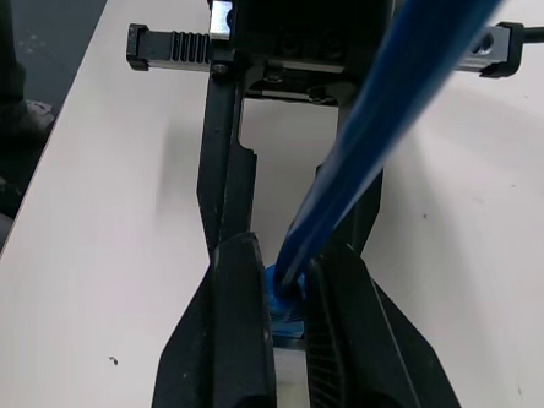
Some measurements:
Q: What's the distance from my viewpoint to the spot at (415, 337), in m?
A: about 0.07 metres
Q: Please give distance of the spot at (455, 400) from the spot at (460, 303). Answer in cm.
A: about 11 centimetres
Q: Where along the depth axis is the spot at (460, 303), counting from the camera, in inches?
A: about 6 inches
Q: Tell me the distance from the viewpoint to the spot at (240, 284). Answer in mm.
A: about 73 millimetres
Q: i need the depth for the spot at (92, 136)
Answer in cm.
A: about 19 centimetres
